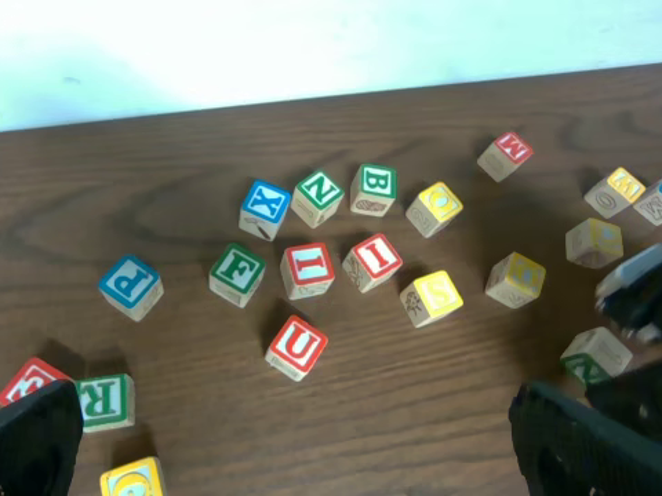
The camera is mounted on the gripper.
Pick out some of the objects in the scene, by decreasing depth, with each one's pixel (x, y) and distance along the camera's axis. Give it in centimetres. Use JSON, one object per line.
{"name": "wooden letter block", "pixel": [619, 190], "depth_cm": 40.9}
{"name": "wooden letter block", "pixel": [508, 152], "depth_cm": 40.6}
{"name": "wooden letter block", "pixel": [595, 243], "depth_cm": 37.6}
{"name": "wooden letter block", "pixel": [436, 207], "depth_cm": 36.4}
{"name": "wooden letter block", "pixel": [374, 188], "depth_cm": 36.4}
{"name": "wooden letter block", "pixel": [317, 197], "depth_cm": 35.0}
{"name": "wooden letter block", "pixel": [516, 281], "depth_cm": 34.7}
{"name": "wooden letter block", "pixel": [262, 212], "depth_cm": 33.6}
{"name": "wooden letter block", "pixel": [370, 263], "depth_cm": 33.3}
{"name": "wooden letter block", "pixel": [433, 296], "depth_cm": 32.9}
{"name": "wooden letter block", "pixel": [306, 270], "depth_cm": 32.2}
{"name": "wooden letter block", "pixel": [237, 273], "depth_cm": 31.2}
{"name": "wooden letter block", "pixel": [131, 287], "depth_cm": 29.5}
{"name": "wooden letter block", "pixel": [294, 352], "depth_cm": 29.5}
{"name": "wooden letter block", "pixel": [108, 403], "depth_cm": 26.3}

